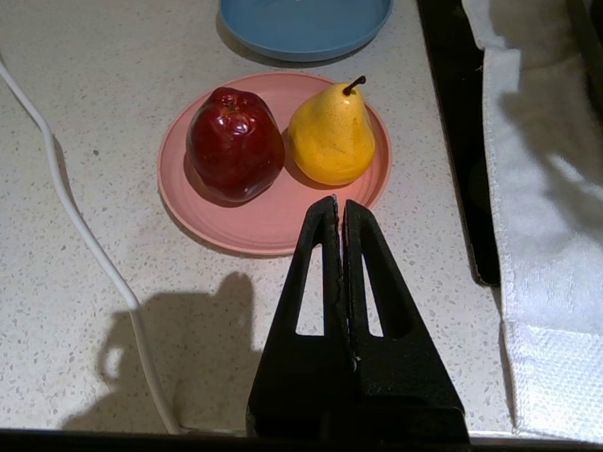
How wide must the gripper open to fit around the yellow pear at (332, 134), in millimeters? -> Roughly 68 millimeters.
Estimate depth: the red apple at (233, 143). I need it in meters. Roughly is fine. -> Close to 0.28 meters.
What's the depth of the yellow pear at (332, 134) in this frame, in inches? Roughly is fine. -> Looks like 12 inches.
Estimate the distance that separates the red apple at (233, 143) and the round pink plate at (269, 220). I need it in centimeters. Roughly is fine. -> They're about 8 centimeters apart.
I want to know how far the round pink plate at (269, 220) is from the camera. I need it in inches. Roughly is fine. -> Close to 13 inches.
